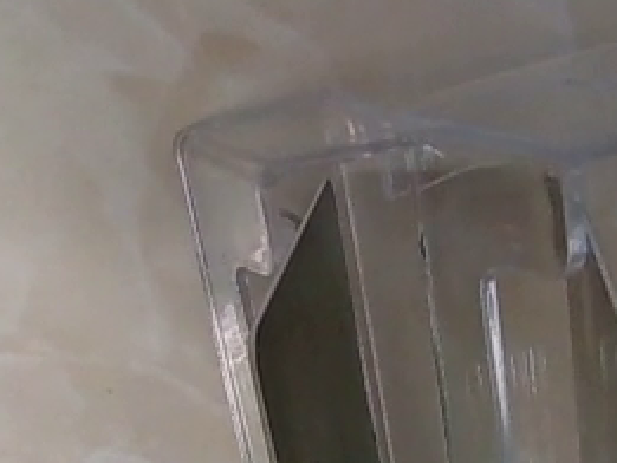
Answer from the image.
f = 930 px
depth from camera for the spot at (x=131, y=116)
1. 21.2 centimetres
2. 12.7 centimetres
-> 2
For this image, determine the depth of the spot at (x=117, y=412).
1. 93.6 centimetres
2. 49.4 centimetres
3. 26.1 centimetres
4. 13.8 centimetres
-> 4
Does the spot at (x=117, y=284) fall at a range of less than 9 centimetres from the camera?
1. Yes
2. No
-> 2
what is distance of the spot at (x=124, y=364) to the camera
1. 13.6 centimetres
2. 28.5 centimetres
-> 1
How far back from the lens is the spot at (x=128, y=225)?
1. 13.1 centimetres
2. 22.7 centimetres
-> 1
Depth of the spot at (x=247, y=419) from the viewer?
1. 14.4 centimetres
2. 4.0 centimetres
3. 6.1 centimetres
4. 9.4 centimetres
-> 1
